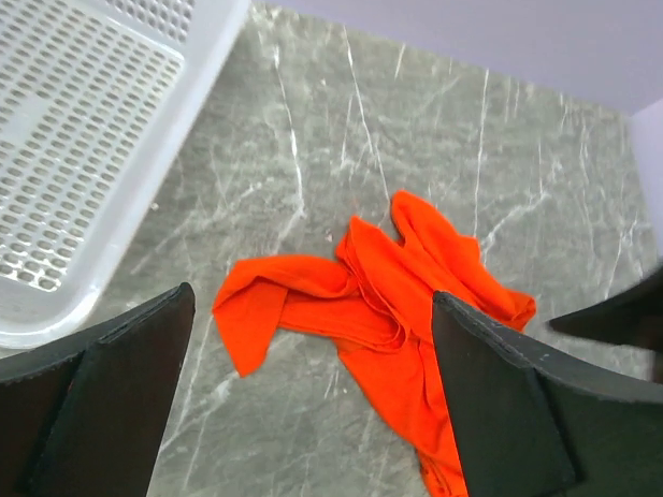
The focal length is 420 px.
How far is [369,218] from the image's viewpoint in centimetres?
48.2

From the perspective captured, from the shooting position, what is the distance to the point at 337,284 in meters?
0.423

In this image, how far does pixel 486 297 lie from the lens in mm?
473

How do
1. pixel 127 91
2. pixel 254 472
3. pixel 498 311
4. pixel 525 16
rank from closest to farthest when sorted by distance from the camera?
pixel 254 472 → pixel 127 91 → pixel 498 311 → pixel 525 16

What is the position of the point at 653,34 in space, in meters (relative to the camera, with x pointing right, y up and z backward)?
(0.453, 0.300, -0.588)

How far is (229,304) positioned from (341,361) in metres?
0.128

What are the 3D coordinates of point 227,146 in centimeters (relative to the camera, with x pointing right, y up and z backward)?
(-10.8, 10.5, -43.4)

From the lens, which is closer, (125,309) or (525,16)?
(125,309)

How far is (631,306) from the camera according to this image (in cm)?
32.5

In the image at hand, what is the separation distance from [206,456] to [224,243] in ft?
0.624

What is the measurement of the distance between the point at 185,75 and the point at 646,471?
46.4 cm

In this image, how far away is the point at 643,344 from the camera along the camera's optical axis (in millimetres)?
346

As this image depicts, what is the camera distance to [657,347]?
321 mm

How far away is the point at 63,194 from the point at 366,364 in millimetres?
321

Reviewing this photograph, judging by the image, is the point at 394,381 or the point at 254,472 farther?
the point at 394,381

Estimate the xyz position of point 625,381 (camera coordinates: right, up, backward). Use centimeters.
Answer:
(5.2, -2.4, -7.4)

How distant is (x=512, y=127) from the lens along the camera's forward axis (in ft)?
2.056

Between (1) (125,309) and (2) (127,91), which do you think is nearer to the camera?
(1) (125,309)

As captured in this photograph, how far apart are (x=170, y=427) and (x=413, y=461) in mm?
243

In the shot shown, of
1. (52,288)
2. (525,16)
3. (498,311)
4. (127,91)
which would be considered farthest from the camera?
(525,16)

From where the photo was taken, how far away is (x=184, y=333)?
0.464 ft

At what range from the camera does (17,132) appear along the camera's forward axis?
353 millimetres

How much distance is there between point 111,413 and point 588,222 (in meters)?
0.710
